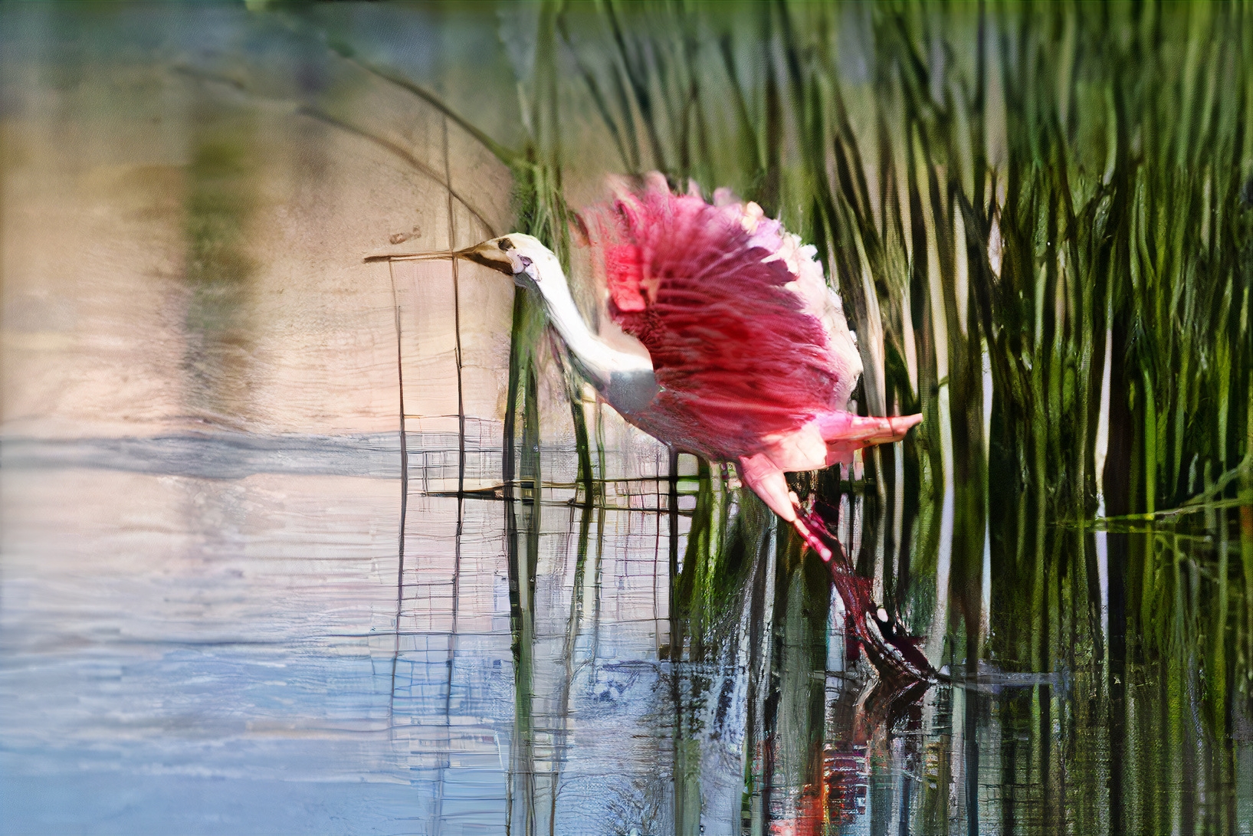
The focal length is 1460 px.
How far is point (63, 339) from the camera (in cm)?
199.7
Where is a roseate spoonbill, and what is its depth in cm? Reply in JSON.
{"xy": [710, 335], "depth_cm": 197.3}
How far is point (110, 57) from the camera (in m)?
2.006
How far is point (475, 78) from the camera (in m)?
1.997
